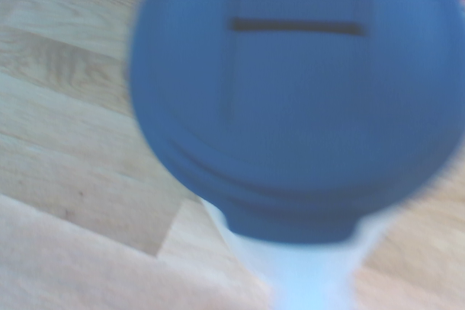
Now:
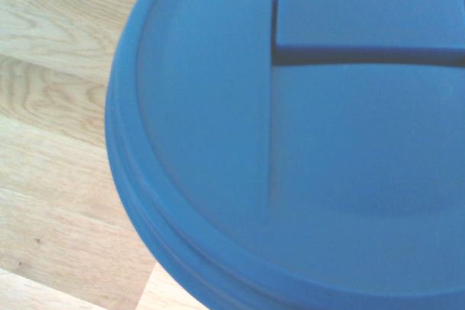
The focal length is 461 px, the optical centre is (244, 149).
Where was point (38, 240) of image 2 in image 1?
[81, 193]
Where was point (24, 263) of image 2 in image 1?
[69, 211]
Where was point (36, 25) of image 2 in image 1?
[80, 14]
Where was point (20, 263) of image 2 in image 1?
[67, 211]
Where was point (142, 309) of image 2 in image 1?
[165, 251]
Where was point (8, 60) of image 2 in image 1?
[56, 44]
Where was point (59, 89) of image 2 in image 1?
[99, 69]
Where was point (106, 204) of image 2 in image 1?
[137, 165]
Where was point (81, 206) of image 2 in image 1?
[117, 166]
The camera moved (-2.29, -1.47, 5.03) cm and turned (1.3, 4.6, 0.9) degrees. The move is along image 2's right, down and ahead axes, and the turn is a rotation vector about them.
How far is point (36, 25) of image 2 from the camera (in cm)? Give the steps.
Same point in image 1: (80, 14)
Lens distortion: small
Without the rotation = (80, 14) rotated by (-1.3, -4.6, -0.9) degrees = (36, 24)
Shift in y = 24 − 25 = -1 px, too small to triangulate
Depth ≈ 39.8 cm
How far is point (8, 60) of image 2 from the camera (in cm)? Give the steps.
Same point in image 1: (56, 44)
Lens distortion: small
Without the rotation = (56, 44) rotated by (-1.3, -4.6, -0.9) degrees = (11, 55)
Shift in y = 55 − 60 = -5 px, too small to triangulate
Depth ≈ 38.2 cm
